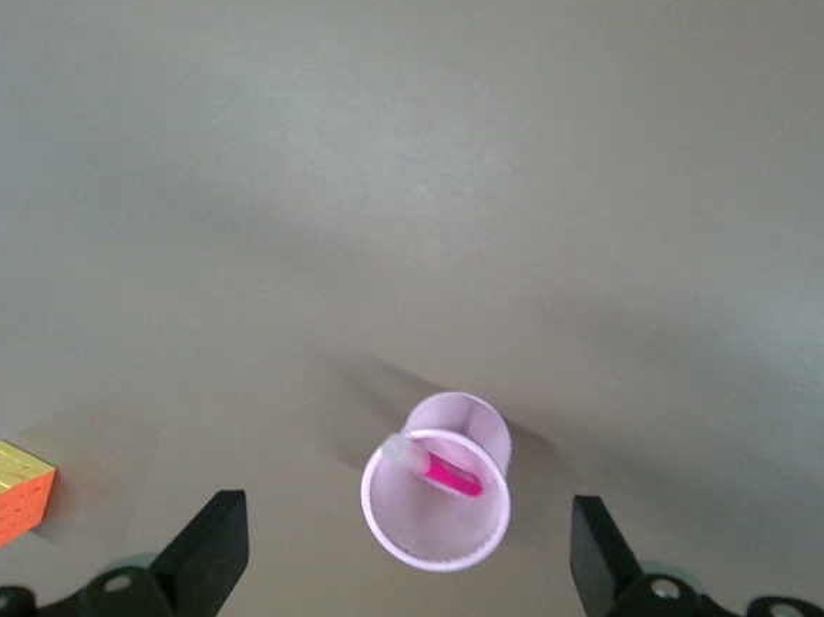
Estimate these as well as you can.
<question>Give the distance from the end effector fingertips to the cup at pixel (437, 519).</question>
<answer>The gap is 9.1 in.</answer>
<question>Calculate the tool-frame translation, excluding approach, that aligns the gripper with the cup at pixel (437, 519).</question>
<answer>It's 0.2 in right and 3.8 in down in the gripper's frame.</answer>
